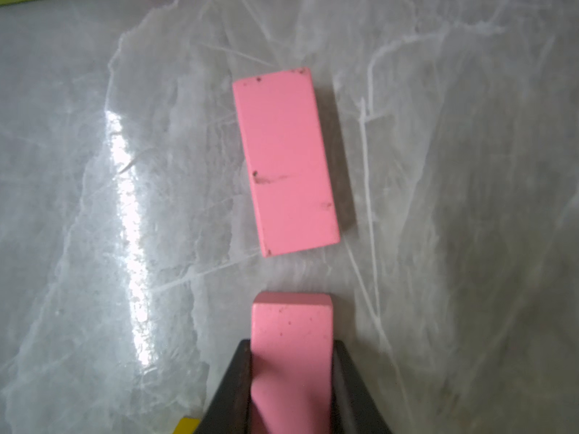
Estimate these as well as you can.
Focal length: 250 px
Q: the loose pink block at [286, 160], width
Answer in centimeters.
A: 2.8cm
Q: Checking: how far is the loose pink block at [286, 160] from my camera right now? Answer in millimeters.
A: 87mm
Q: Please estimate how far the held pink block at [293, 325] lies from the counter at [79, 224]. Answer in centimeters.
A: 9.5cm
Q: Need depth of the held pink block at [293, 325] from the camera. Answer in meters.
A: 0.085m
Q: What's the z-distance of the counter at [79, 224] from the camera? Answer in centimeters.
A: 10.0cm
